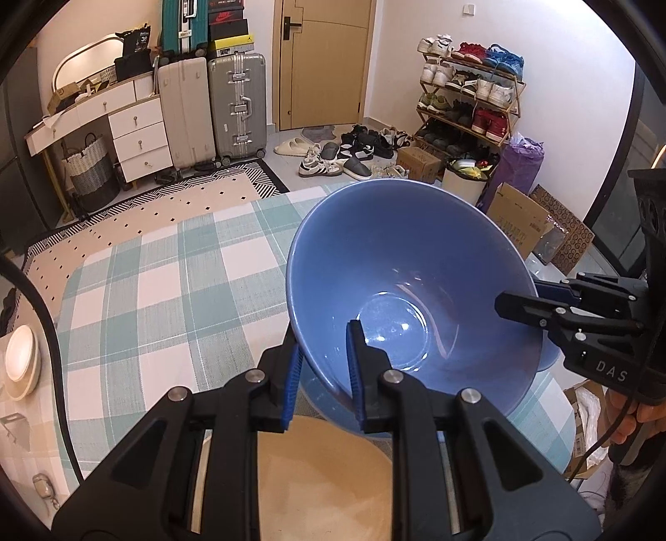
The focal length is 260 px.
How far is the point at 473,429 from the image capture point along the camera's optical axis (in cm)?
5.4

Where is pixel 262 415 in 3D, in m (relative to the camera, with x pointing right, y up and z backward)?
(-0.020, -0.049, -0.068)

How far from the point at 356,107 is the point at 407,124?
790 mm

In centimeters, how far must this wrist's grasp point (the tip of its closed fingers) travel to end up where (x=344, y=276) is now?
7.8

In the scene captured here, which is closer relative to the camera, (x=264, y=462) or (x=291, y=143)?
(x=264, y=462)

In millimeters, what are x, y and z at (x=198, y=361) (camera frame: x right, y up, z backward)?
(-202, -160, -344)

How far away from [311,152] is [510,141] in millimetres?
1564

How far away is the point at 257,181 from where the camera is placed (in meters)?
1.839

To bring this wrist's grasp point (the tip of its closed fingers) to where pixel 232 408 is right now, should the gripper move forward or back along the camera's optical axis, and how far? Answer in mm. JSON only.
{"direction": "back", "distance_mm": 66}

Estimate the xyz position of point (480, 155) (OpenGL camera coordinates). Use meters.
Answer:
(1.155, 0.791, -1.553)

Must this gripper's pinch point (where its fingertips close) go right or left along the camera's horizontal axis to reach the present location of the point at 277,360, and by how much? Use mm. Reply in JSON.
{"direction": "left", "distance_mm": 19}

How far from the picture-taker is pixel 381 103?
2512mm

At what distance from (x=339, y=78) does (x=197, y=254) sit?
2.814m

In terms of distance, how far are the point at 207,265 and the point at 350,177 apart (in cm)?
173.5

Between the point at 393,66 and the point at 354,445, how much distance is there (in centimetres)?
301.6

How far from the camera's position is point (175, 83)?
1.269 m

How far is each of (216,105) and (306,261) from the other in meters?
2.018

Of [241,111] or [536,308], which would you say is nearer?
[536,308]

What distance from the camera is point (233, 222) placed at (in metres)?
0.572

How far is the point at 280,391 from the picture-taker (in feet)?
0.251

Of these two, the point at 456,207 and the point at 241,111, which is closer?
the point at 456,207

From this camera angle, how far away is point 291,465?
243mm

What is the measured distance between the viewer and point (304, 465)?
0.795ft

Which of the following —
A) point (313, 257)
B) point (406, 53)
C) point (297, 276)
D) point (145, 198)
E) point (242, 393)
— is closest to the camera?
point (242, 393)

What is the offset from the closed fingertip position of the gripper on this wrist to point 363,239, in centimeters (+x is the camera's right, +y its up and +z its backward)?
(3.0, 5.1, -7.2)

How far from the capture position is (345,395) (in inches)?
4.08

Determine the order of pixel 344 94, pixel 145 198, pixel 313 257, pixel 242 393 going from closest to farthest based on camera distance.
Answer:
pixel 242 393
pixel 313 257
pixel 145 198
pixel 344 94
